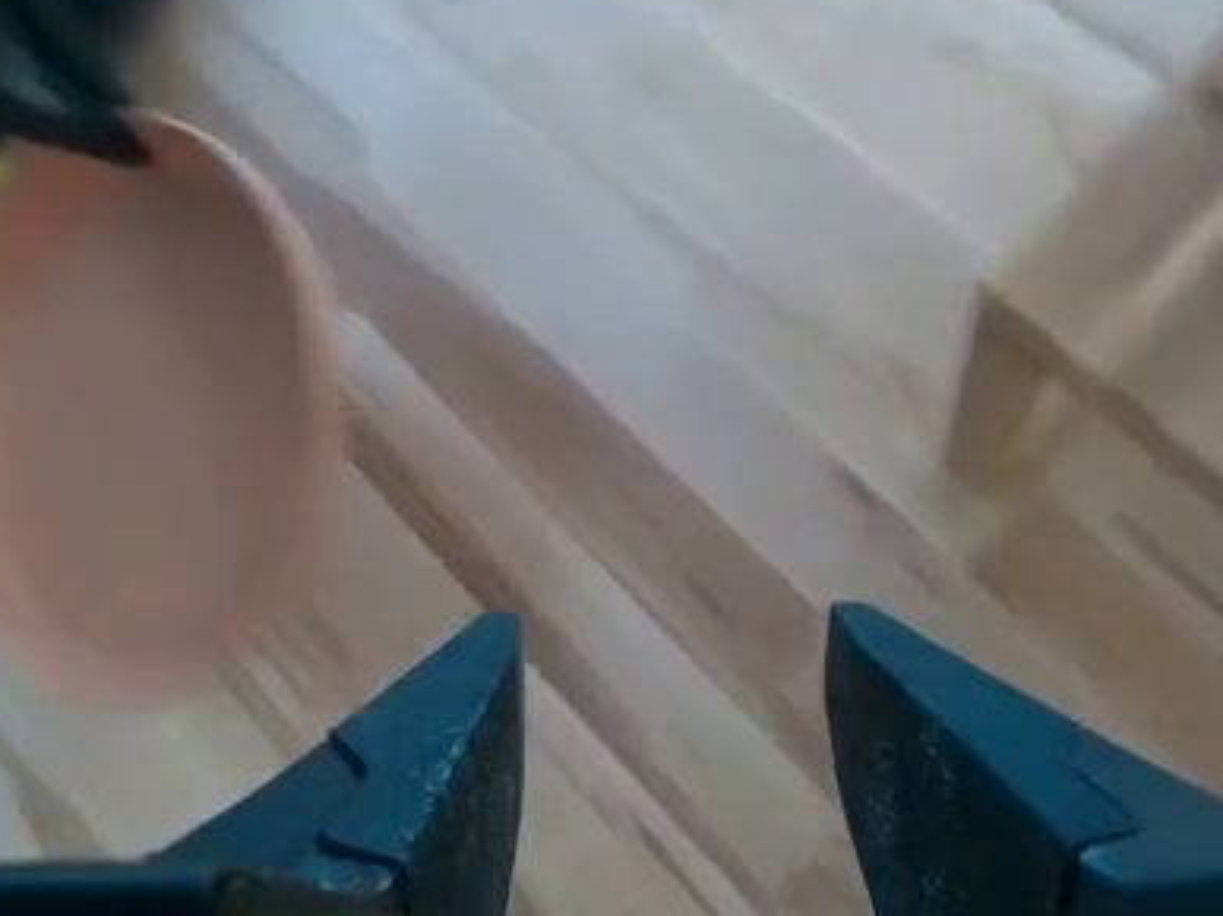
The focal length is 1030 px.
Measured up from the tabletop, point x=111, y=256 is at 0.107 m.
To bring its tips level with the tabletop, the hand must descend 0.261 m.
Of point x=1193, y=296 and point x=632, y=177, point x=1193, y=296 is higher.
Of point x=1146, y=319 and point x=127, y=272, point x=1146, y=319 is higher.
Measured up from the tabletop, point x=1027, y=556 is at 0.000 m.
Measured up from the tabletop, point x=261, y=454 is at 0.110 m.
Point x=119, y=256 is 0.108 m above the tabletop.
